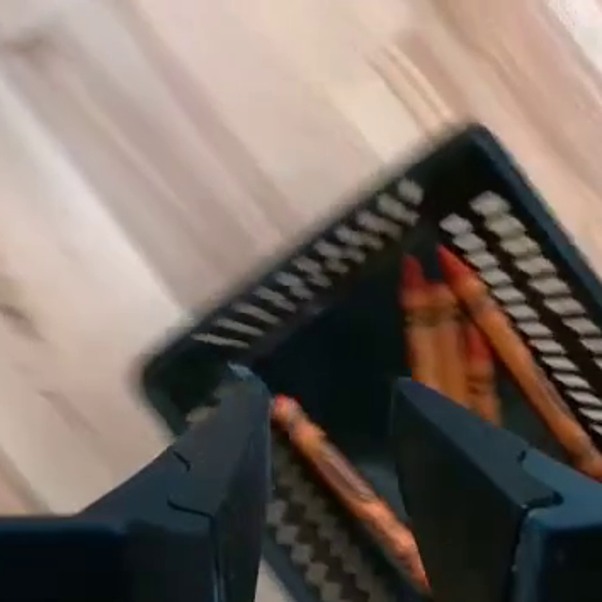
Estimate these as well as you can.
1. What is the current distance between the fingertips and the black bin seen at (531, 255)? I need it in cm.
The black bin seen at (531, 255) is 7.7 cm away.
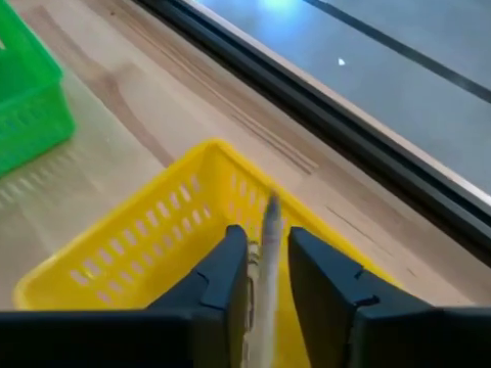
2. What is the current distance between the fingertips and the yellow bin seen at (164, 240)? I need it in cm.
The yellow bin seen at (164, 240) is 9.1 cm away.
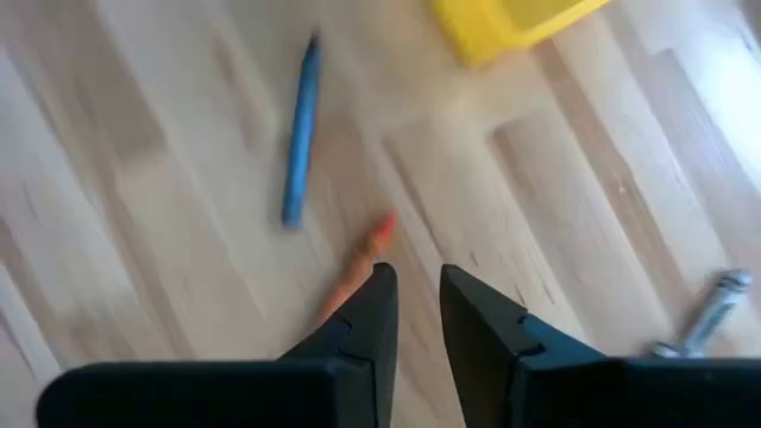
3. What is the current distance between the fingertips and the yellow bin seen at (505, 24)? I need it in cm.
The yellow bin is 9.4 cm away.
